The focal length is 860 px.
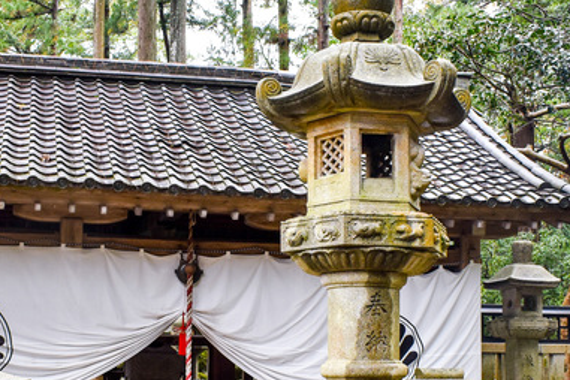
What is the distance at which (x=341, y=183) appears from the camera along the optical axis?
15.6 feet

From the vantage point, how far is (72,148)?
9232mm

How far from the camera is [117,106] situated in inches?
439

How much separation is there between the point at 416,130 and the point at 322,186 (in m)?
0.63

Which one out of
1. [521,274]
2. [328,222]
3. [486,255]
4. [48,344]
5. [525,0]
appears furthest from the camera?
[486,255]

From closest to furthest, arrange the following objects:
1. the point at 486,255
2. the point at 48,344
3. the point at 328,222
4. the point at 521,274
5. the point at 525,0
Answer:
1. the point at 328,222
2. the point at 48,344
3. the point at 521,274
4. the point at 525,0
5. the point at 486,255

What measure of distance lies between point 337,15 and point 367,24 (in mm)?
191

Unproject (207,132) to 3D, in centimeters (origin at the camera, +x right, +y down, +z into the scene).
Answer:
(-97, -70, 1060)

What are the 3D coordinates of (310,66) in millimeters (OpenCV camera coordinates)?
(133, -679, 4900)

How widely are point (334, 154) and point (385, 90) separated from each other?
472 millimetres

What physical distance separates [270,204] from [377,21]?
4.06 metres

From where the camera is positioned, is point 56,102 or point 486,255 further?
point 486,255

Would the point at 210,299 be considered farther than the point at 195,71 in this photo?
No

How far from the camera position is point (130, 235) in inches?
372

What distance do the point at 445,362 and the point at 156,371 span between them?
12.3 ft

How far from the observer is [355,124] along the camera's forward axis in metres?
4.82

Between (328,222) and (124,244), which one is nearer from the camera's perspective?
(328,222)

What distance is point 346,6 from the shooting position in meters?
5.01

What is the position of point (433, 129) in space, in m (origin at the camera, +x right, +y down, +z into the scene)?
(0.88, -0.35, 5.29)

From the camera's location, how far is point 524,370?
10.8 metres

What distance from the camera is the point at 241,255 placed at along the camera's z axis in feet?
30.9

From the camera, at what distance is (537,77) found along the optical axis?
15.6 metres

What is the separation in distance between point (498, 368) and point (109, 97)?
644cm
